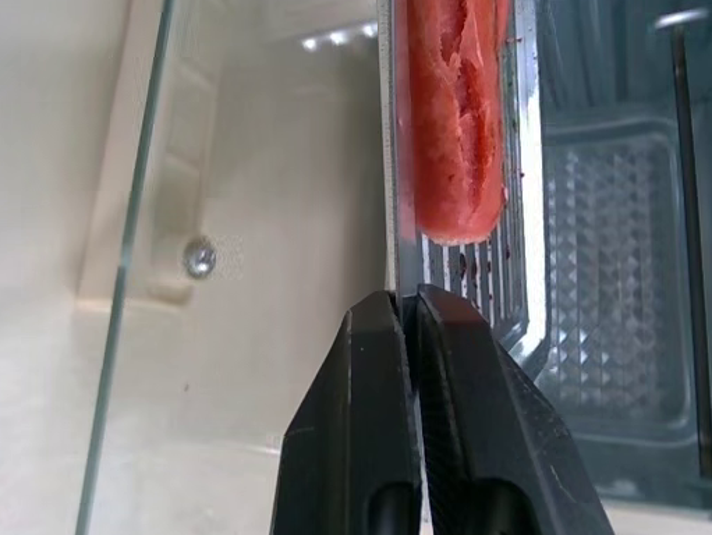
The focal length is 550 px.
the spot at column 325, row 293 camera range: 28.3 cm
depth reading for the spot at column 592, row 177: 37.2 cm
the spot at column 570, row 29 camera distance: 30.6 cm
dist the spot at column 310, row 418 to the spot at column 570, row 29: 31.2 cm
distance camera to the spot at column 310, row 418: 6.7 cm
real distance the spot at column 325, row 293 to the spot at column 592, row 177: 21.4 cm
